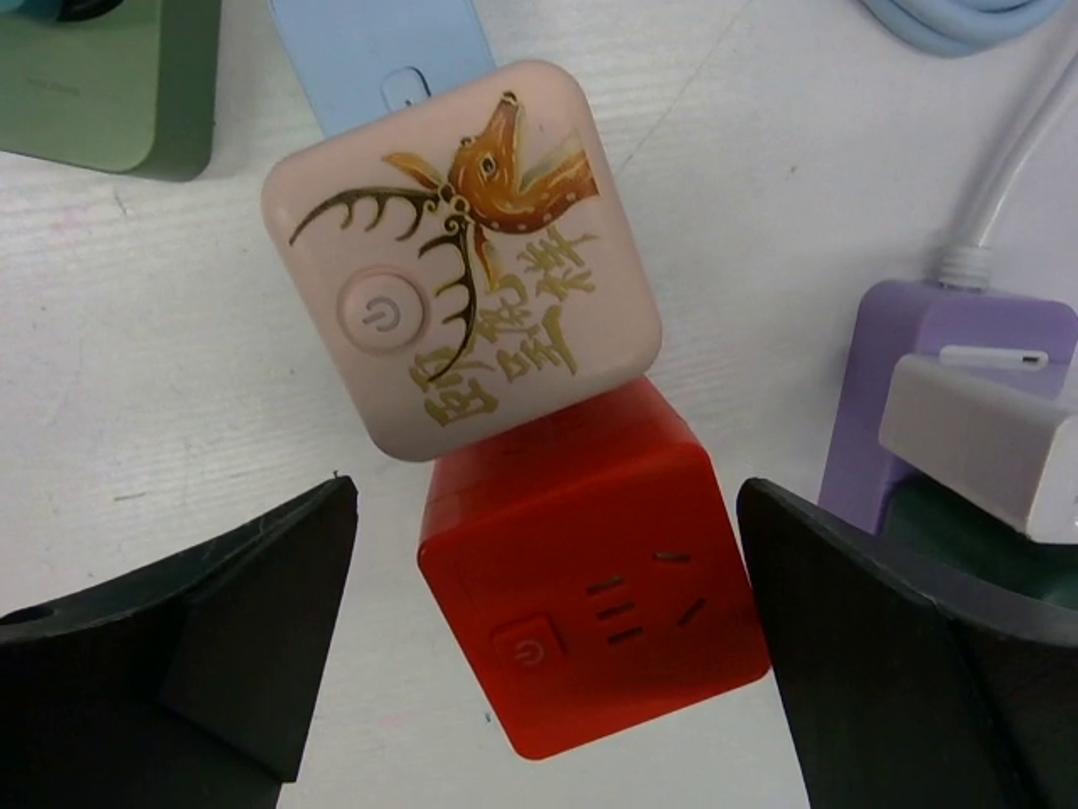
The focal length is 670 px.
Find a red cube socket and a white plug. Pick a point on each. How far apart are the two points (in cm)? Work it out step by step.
Red cube socket: at (590, 624), depth: about 13.2 cm
White plug: at (986, 439), depth: about 14.5 cm
Gap in the image plane: about 9.6 cm
Depth gap = 14.5 - 13.2 = 1.3 cm
Distance = sqrt(gap in the image plane^2 + depth gap^2) = sqrt(9.6^2 + 1.3^2) = 9.7 cm
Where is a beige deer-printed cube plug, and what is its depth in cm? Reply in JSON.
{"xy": [455, 253], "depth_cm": 10.8}
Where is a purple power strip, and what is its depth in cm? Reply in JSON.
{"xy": [944, 354], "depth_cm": 18.0}
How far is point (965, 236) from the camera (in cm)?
19.9
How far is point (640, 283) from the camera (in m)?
0.11
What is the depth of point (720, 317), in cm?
20.4
